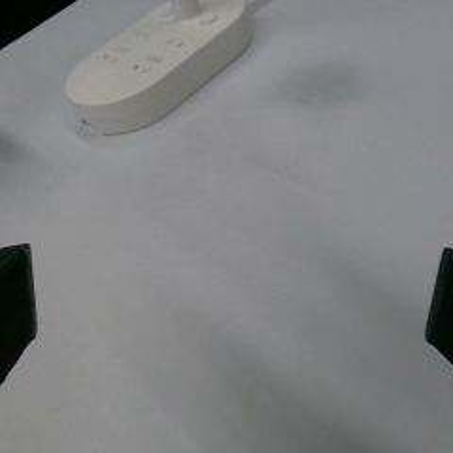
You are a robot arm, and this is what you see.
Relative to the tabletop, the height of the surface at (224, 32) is 1.0 in.
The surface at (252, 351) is 0.0 in above the tabletop.
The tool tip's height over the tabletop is 3.5 in.
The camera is 7.0 in above the tabletop.
